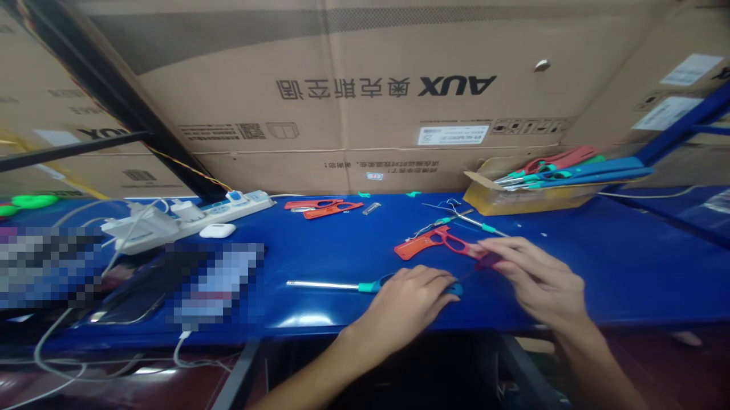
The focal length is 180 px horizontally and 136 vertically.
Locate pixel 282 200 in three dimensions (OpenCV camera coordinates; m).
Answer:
(-0.248, -0.016, 0.509)

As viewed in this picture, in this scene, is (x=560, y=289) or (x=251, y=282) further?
(x=251, y=282)

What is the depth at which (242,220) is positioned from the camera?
0.430 meters

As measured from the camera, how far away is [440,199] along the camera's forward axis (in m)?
0.514

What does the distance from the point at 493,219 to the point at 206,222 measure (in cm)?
66.6

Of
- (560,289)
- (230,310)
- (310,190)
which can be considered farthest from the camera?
(310,190)

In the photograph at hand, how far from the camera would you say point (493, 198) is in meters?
0.416

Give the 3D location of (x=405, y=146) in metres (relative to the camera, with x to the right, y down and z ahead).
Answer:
(0.080, -0.181, 0.423)

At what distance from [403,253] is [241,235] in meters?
0.343

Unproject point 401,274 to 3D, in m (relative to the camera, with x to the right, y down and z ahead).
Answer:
(0.045, 0.134, 0.269)

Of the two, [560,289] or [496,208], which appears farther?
[496,208]

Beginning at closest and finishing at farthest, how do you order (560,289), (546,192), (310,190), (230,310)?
(560,289), (230,310), (546,192), (310,190)

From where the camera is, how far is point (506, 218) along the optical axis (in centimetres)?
45.6

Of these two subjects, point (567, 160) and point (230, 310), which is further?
point (567, 160)

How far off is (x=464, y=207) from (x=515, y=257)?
1.030 ft

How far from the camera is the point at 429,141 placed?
41.0cm

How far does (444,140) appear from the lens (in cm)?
41.0

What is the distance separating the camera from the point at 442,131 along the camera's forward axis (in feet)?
1.285

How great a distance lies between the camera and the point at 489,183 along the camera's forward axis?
39.2 cm

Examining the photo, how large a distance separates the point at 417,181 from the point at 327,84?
0.336 m

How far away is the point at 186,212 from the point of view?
0.393 meters

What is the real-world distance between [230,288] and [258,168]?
0.350 meters

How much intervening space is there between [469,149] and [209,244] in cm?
62.6
